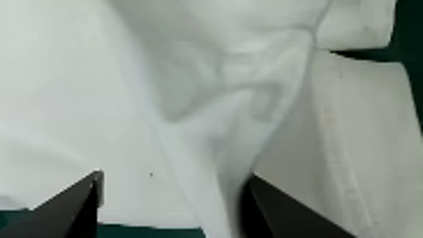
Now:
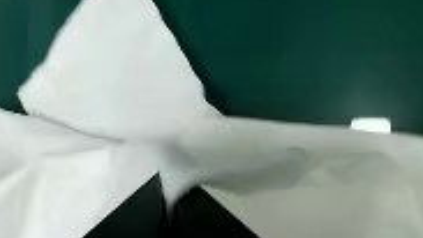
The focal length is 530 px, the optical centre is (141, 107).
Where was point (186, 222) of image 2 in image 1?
on the gripper
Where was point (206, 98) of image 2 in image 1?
out of view
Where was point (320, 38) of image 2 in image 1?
out of view
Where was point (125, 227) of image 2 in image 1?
on the gripper
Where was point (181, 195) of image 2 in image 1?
on the gripper
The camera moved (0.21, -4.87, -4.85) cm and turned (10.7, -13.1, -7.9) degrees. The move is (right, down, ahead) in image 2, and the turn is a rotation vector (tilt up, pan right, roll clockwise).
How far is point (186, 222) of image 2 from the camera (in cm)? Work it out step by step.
Match in image 1: it moves with the camera, so can't triangulate
Depth ≈ 14.2 cm
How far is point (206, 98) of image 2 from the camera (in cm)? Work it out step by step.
Match in image 1: out of view, so can't triangulate
Depth ≈ 36.7 cm
